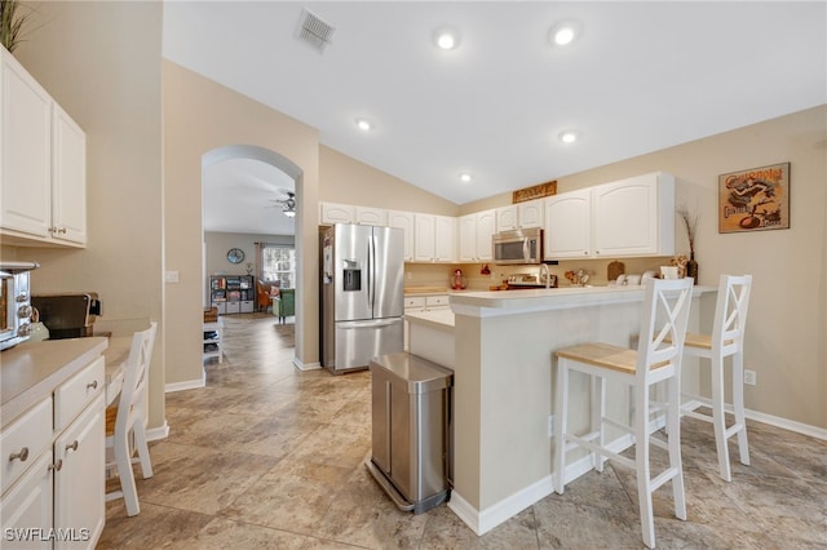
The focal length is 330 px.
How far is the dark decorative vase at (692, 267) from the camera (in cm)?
308.7
